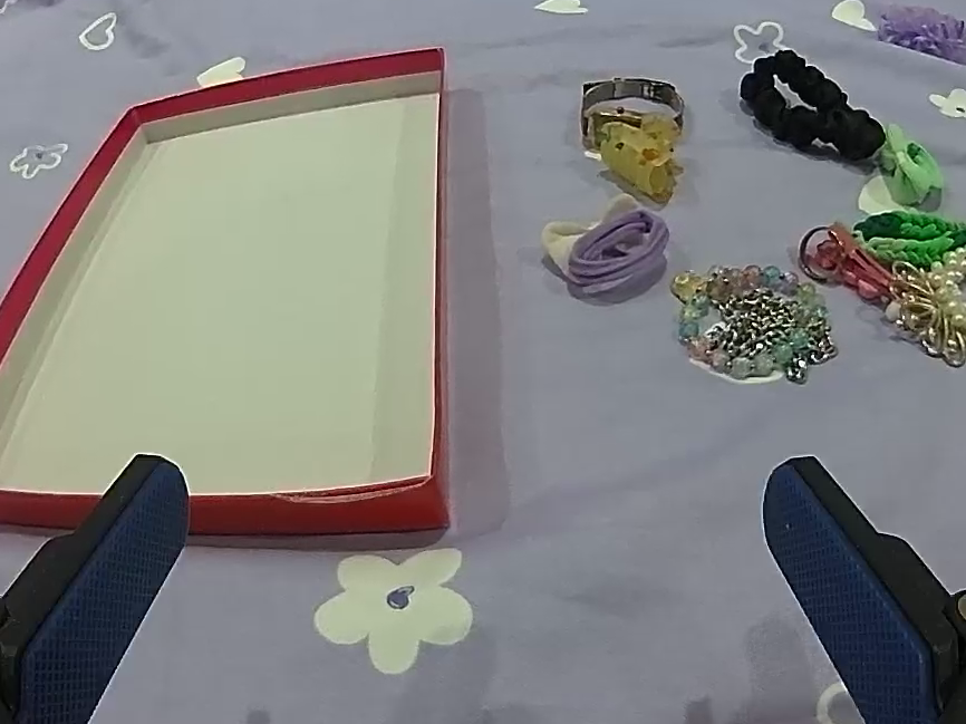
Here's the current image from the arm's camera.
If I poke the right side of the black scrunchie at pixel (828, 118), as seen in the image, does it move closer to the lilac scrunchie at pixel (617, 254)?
Yes
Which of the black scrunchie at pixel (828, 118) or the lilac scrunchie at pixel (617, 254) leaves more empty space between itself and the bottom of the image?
The black scrunchie
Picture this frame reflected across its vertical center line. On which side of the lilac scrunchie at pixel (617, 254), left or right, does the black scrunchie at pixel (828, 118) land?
Left
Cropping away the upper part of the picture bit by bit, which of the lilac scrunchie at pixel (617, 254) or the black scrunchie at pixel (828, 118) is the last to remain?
The lilac scrunchie
